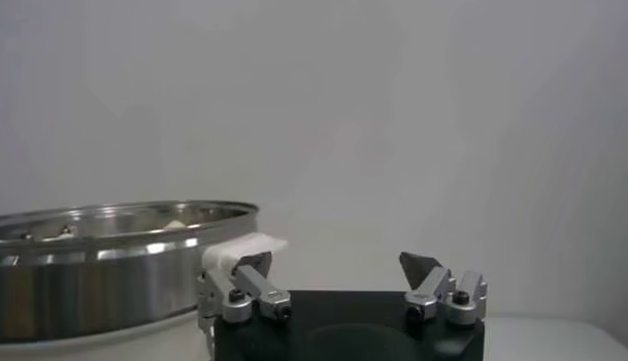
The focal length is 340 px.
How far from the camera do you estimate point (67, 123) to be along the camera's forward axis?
0.612 m

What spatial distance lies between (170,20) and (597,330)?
0.881 meters

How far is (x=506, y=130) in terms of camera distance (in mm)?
552

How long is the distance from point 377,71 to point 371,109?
6.2 cm

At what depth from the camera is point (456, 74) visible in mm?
551

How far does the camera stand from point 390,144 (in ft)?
1.905

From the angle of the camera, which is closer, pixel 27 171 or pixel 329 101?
pixel 329 101

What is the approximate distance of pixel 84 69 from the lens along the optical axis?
593 mm

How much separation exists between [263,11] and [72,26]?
1.096ft

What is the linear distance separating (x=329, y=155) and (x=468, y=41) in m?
0.287

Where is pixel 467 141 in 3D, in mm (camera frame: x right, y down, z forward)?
(261, -66, 565)

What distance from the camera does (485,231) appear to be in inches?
22.46

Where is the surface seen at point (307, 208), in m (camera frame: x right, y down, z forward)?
(-0.011, 0.051, 0.607)

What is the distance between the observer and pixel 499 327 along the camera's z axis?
0.558 m

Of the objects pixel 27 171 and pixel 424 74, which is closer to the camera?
pixel 424 74

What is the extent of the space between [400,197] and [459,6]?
1.048ft

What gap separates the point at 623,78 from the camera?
51.3cm

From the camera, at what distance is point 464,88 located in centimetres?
55.4

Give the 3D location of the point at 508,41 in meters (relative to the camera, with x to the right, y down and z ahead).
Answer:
(0.308, -0.219, 0.522)

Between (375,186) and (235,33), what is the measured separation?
34.9 centimetres
